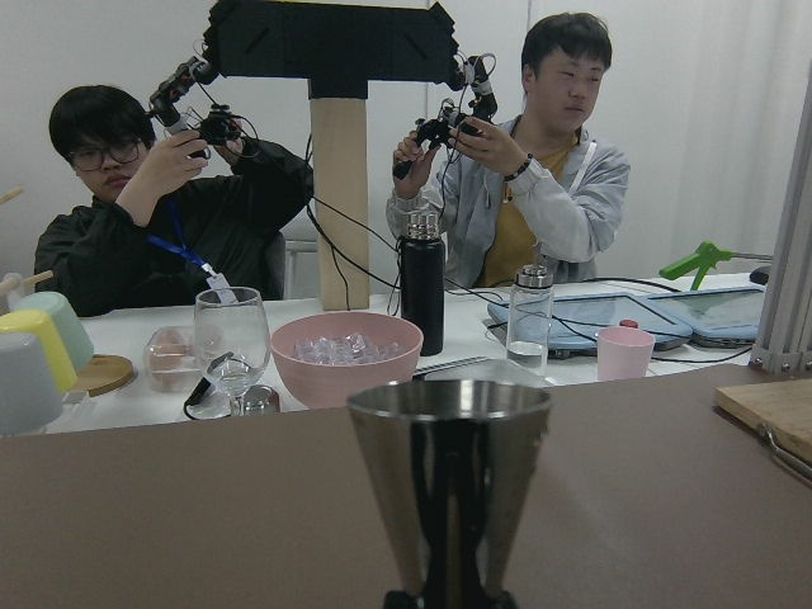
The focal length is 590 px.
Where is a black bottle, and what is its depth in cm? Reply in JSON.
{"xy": [421, 246], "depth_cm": 89.4}
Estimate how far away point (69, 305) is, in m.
0.69
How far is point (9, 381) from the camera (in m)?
0.55
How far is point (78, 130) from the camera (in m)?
1.18
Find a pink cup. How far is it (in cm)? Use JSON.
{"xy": [624, 348], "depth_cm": 78.5}
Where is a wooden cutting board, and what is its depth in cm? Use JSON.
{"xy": [779, 405], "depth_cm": 53.7}
